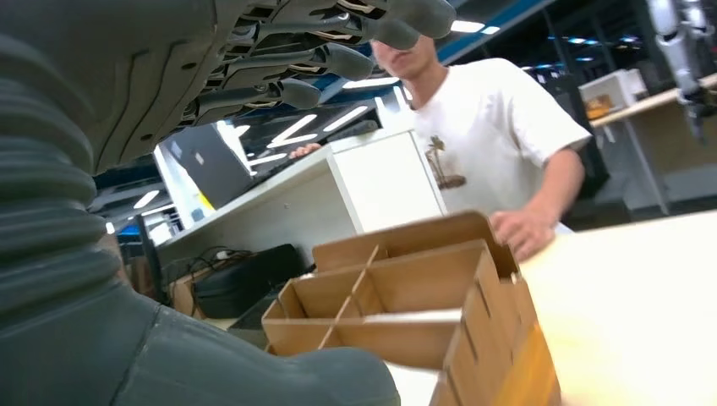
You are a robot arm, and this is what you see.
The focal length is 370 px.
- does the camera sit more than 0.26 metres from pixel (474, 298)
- no
